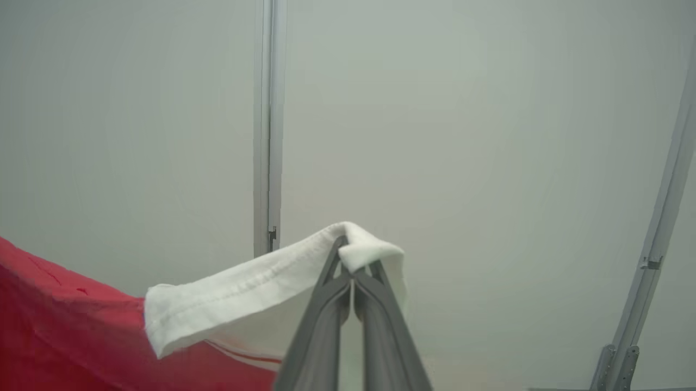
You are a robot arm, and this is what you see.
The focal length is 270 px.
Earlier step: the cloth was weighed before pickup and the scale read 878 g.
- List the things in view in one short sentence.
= A dark gripper, red and white fabric, a pale flat surface and metal rails are in view.
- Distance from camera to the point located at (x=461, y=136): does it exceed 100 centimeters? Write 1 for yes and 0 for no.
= 0
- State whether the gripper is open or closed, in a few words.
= Closed, with the fingertips together.
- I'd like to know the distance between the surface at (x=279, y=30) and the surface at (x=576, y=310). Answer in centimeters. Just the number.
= 106.7
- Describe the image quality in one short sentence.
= The image is slightly hazy and soft, with even, muted lighting.
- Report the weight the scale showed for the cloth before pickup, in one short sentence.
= The scale read 878 g.
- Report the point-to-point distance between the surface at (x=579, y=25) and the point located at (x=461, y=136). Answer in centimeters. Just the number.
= 36.9
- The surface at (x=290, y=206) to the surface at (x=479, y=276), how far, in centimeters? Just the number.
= 53.6
